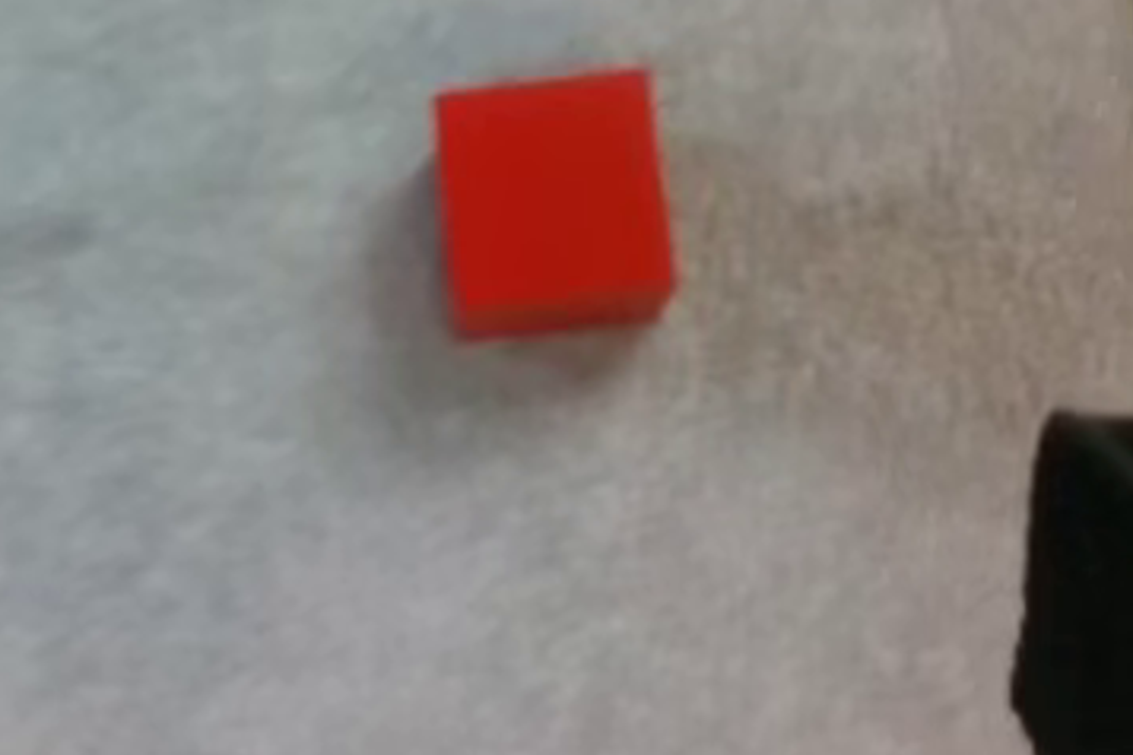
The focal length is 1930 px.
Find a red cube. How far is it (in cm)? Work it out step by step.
Position in the image: (550, 160)
Endpoints: (444, 215), (662, 193)
Apparent size = √((662 − 444)² + (215 − 193)²) = 219 px
Physical size ≈ 3.8 cm
Depth = focal length × physical size / apparent size = 1930 × 3.8 / 219 = 33.5 cm
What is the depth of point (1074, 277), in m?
0.368
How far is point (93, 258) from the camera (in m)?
0.381
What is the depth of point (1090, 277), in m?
0.368
